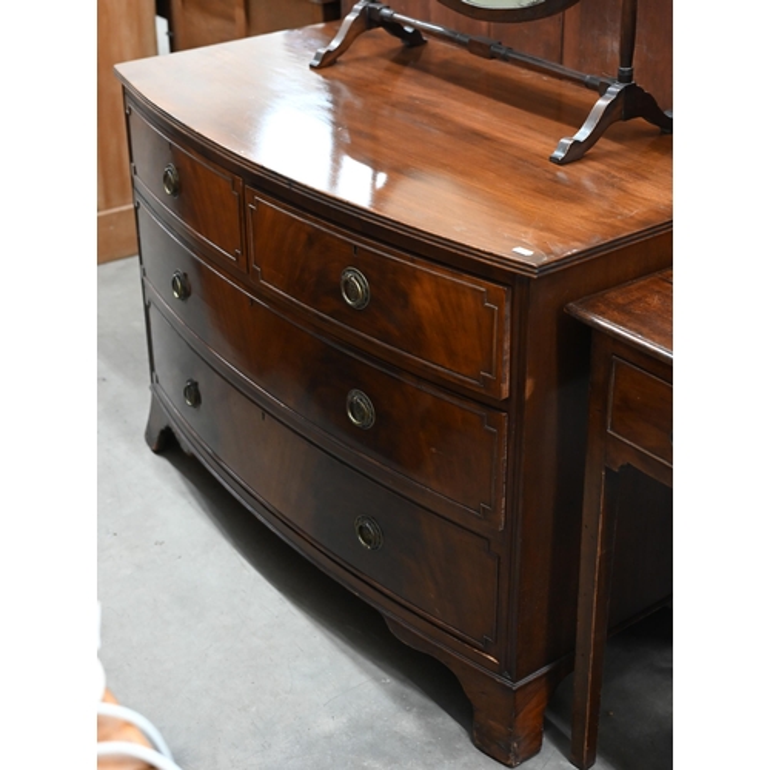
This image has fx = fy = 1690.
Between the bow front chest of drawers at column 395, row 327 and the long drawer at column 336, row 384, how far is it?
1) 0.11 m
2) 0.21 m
2
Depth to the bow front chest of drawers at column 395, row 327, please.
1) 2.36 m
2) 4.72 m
1
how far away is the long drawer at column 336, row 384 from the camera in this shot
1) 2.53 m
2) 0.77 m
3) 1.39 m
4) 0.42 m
1
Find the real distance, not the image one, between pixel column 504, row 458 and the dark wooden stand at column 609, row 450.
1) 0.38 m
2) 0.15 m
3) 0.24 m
2
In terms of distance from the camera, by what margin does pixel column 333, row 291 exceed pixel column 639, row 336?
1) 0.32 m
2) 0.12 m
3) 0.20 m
1
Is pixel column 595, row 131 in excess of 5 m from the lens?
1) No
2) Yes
1
